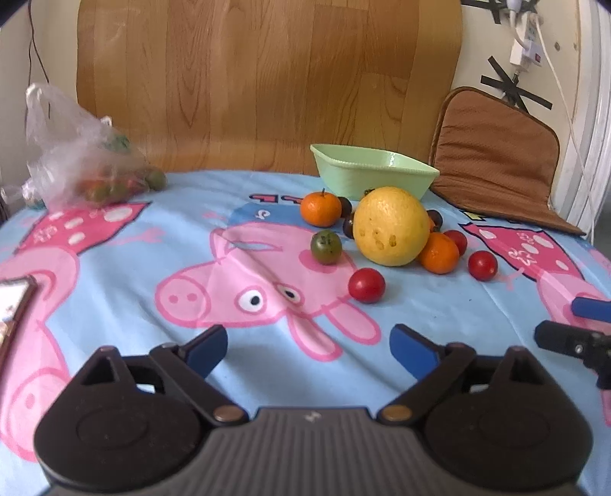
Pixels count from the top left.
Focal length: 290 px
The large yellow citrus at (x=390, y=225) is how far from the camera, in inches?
Depth: 8.3 in.

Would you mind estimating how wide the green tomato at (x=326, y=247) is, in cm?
I'd estimate 2.6 cm.

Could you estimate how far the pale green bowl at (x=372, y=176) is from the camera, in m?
0.342 m or so.

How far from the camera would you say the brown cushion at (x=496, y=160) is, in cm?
47.9 cm or so.

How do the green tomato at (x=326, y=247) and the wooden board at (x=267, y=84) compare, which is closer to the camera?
The green tomato, it seems.

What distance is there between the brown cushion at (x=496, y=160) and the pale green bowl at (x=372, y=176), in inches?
About 13.9 in apart.

